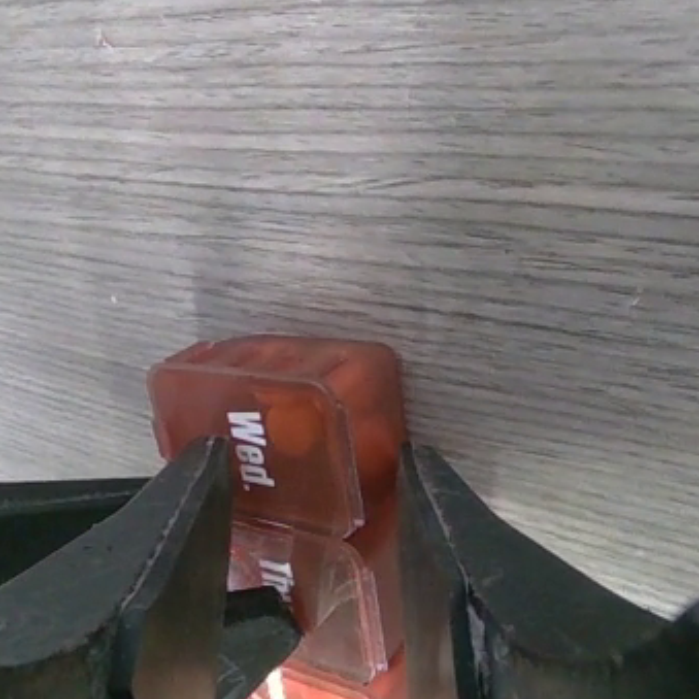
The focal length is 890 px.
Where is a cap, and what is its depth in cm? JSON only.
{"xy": [295, 394], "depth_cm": 13.5}
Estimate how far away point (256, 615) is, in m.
0.15
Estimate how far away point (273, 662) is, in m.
0.16
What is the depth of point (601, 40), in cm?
11.5
